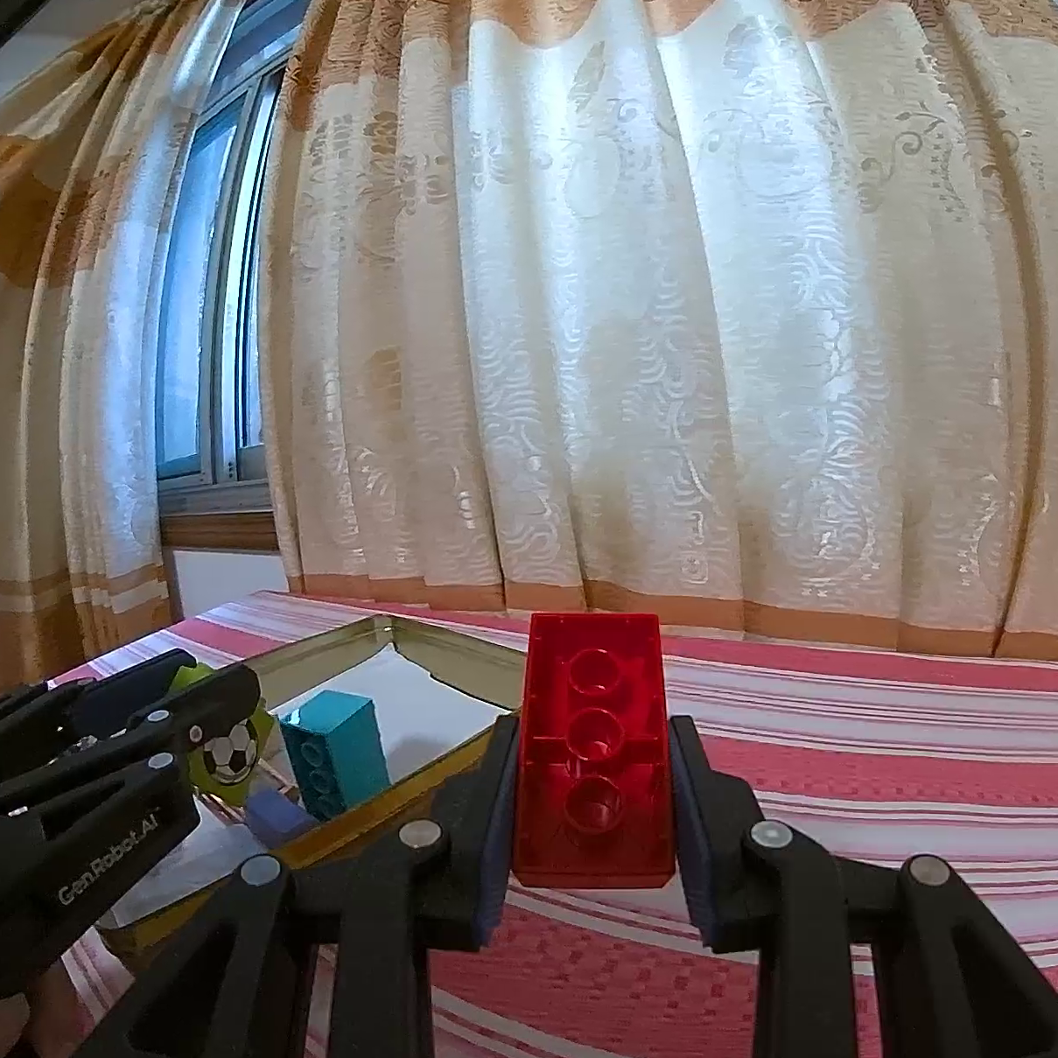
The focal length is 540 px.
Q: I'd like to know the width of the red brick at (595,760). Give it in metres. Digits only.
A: 0.031
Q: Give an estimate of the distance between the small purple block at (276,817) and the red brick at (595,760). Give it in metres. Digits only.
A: 0.164
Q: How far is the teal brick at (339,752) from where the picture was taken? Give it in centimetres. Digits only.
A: 21.7
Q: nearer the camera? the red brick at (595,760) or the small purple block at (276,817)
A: red brick
